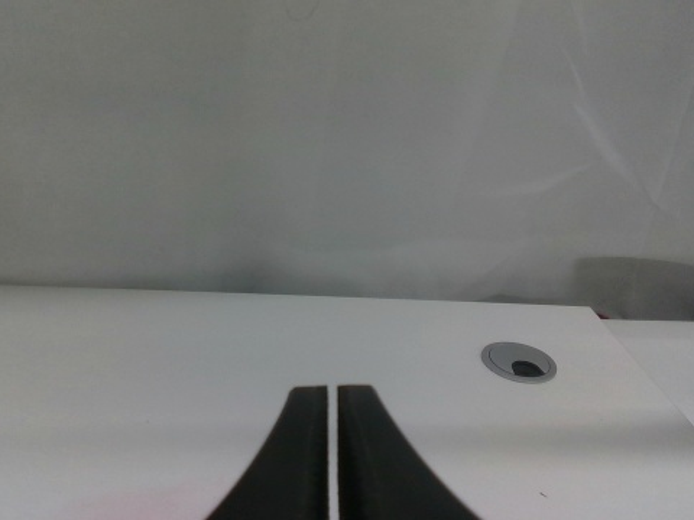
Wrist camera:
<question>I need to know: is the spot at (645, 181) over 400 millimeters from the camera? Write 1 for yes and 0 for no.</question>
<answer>1</answer>
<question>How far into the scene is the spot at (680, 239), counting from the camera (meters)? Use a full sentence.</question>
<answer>The depth of the spot at (680, 239) is 0.687 meters.</answer>
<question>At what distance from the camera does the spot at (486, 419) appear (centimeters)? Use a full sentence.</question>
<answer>Measured from the camera, the spot at (486, 419) is 45.5 centimeters away.</answer>
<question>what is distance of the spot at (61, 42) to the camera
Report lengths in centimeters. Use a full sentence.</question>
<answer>Seen from the camera, the spot at (61, 42) lies at a depth of 49.3 centimeters.</answer>
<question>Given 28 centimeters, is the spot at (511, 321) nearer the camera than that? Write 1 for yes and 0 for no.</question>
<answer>0</answer>
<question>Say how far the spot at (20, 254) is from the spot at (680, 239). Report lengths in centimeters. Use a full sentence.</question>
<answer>The segment joining the spot at (20, 254) and the spot at (680, 239) has a length of 63.6 centimeters.</answer>
